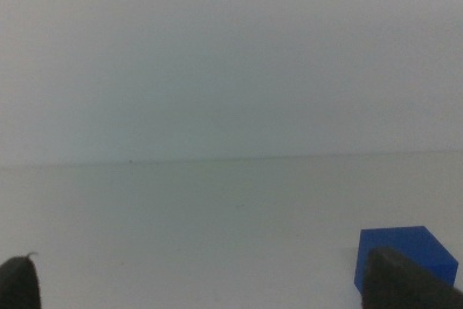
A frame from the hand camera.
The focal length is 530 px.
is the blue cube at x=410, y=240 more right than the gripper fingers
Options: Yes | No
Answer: Yes
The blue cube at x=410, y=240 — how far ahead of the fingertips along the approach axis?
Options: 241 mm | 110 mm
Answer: 241 mm
